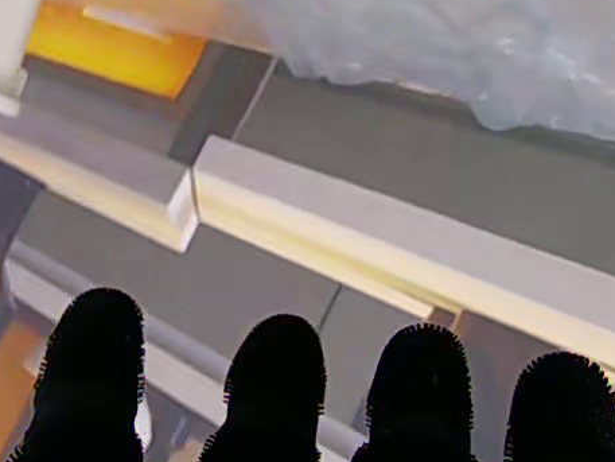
Of point column 455, row 8 and point column 280, row 291, which sits deeper in the scene? Tell me briefly. -> Point column 280, row 291, by depth.
distance from camera to point column 205, row 264? Tell me briefly. -> Estimated at 0.580 m.
Figure out the depth difference between point column 65, row 295 and the closer point column 452, row 81
Tell me briefly. -> 0.136 m more distance.
Range to point column 127, row 138? Answer in a sentence. -> Its depth is about 0.646 m.
Distance of point column 85, row 156 from the lens? Tell me briefly. -> Approximately 0.658 m.
